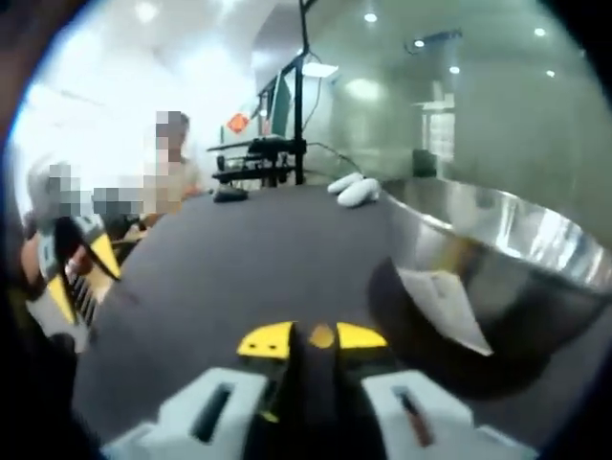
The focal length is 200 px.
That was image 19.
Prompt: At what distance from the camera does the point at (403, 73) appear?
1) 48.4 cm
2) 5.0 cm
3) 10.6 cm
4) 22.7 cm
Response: 1) 48.4 cm

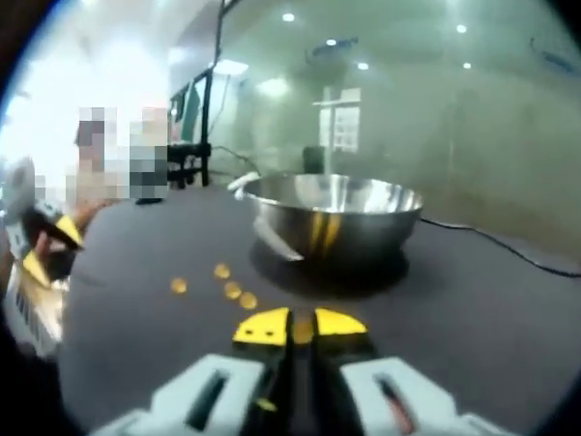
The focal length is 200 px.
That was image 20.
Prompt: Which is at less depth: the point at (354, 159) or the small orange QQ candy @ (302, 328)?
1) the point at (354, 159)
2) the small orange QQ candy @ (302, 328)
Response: 2) the small orange QQ candy @ (302, 328)

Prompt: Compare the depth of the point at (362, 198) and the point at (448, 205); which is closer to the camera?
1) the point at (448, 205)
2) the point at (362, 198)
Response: 2) the point at (362, 198)

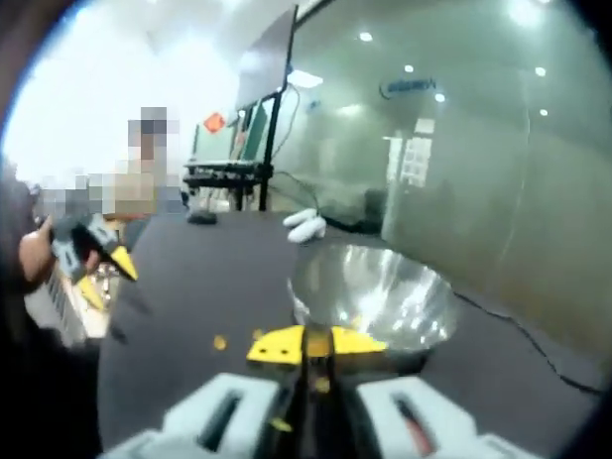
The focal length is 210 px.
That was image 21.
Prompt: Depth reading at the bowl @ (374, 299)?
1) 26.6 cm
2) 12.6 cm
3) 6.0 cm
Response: 1) 26.6 cm

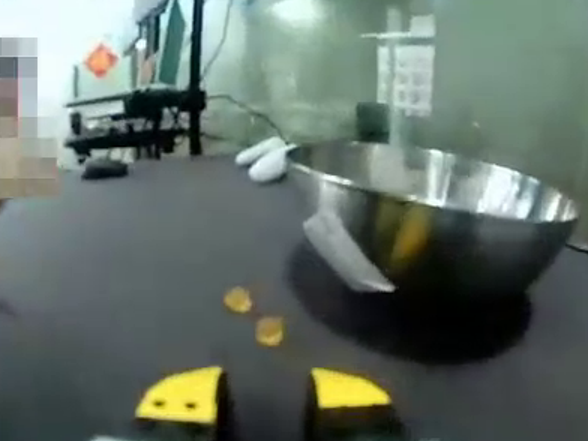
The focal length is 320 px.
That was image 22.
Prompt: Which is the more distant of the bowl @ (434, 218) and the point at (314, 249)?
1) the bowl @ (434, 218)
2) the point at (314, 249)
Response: 2) the point at (314, 249)

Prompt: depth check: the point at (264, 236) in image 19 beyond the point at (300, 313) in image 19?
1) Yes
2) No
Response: 1) Yes

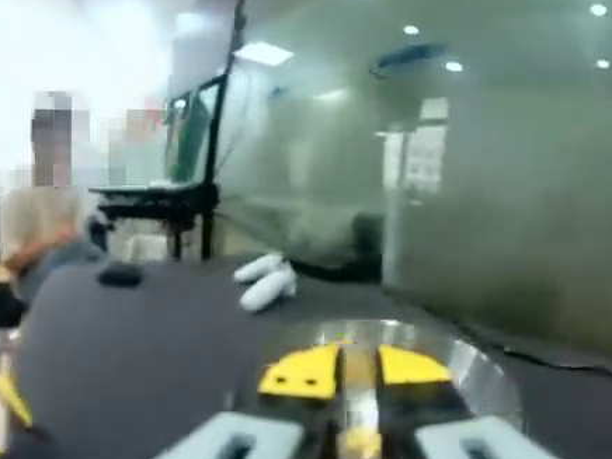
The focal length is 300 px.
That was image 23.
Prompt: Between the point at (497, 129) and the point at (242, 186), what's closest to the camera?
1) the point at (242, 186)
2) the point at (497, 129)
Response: 2) the point at (497, 129)

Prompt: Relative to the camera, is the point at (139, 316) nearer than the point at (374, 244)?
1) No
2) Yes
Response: 2) Yes

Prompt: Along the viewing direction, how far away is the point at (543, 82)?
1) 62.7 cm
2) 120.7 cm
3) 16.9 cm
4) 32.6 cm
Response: 4) 32.6 cm

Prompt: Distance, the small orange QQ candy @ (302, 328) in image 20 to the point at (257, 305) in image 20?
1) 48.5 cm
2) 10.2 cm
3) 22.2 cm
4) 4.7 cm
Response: 4) 4.7 cm

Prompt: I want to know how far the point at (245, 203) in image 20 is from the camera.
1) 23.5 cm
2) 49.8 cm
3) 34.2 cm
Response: 2) 49.8 cm

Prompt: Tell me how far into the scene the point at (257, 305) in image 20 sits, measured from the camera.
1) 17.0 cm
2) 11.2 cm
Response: 1) 17.0 cm

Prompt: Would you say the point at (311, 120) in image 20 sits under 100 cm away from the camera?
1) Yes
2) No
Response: 1) Yes

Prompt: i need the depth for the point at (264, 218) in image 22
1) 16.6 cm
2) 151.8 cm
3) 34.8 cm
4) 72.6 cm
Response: 3) 34.8 cm

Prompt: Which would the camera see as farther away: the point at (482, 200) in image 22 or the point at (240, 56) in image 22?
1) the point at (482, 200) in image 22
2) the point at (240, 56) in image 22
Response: 2) the point at (240, 56) in image 22

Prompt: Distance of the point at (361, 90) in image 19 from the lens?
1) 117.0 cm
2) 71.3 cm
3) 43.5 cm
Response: 2) 71.3 cm

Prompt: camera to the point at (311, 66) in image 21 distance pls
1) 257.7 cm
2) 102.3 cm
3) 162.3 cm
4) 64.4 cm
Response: 2) 102.3 cm

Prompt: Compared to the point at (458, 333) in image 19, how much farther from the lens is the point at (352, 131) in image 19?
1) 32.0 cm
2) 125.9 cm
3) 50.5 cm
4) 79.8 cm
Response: 4) 79.8 cm

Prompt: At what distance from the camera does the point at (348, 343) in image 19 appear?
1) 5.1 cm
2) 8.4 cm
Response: 2) 8.4 cm

